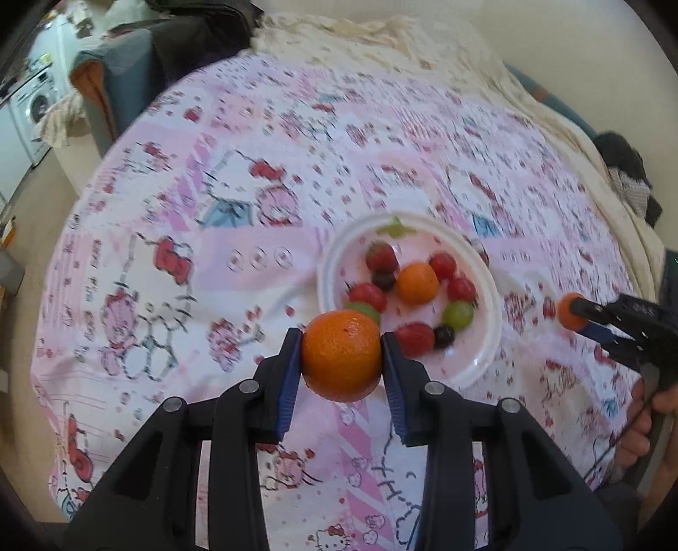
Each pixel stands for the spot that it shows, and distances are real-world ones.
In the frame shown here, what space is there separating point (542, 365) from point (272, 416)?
0.312 m

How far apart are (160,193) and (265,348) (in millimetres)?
195

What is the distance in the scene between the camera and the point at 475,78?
830 mm

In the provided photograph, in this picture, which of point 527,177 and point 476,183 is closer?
point 476,183

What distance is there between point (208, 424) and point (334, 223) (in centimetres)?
22.7

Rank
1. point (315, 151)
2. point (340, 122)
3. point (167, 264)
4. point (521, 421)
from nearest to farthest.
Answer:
point (521, 421), point (167, 264), point (315, 151), point (340, 122)

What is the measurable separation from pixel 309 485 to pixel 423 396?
150 mm

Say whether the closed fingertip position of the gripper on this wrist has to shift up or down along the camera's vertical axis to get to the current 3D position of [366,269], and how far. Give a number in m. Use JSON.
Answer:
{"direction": "up", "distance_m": 0.038}

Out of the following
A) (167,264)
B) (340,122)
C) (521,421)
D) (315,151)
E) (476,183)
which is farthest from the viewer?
(340,122)

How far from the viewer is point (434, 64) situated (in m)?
0.828

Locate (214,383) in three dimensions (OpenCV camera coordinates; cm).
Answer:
(-9.2, 8.2, 16.3)

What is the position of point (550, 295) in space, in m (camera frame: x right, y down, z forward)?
(0.287, 0.032, 0.272)

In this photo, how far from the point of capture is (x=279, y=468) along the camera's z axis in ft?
0.490

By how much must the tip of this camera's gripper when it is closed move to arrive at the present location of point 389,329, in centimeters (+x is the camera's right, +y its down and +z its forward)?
(4.6, 1.9, 10.6)

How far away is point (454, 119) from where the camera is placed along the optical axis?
0.475 m

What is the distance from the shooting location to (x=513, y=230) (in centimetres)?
31.8

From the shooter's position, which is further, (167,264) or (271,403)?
(167,264)

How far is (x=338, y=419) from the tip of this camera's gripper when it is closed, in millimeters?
94

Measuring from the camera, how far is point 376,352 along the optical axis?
0.335 feet

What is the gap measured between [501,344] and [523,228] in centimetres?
19.8

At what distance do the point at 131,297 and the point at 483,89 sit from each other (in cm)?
127.4

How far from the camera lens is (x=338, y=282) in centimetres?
23.6

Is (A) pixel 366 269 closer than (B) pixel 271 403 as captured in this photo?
No

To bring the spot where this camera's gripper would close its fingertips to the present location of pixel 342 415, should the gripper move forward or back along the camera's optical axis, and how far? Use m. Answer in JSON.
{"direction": "forward", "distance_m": 0.052}

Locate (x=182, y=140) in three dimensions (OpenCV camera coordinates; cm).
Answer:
(-20.4, -17.0, 25.9)

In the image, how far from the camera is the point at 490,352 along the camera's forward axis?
0.717 ft

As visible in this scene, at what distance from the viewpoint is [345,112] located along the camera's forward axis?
0.402m
